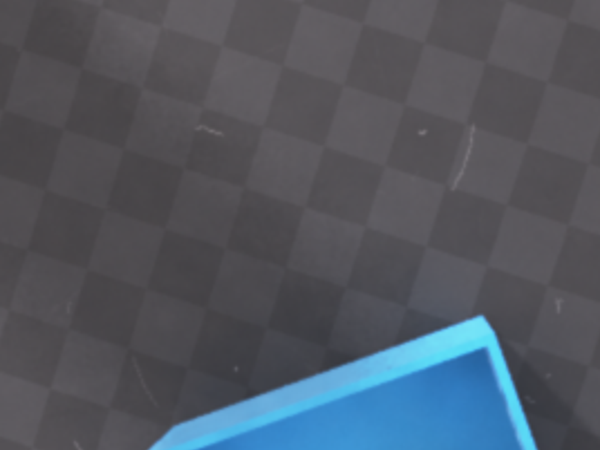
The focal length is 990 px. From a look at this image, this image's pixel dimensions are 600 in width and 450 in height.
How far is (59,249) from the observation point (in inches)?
9.58

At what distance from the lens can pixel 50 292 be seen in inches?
9.60

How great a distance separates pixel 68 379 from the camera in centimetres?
24.4

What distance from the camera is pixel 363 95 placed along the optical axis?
0.235m

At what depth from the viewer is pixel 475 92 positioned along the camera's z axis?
0.232 m

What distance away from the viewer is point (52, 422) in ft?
0.802

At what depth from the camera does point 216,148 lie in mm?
239

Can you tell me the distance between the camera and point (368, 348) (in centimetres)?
23.6
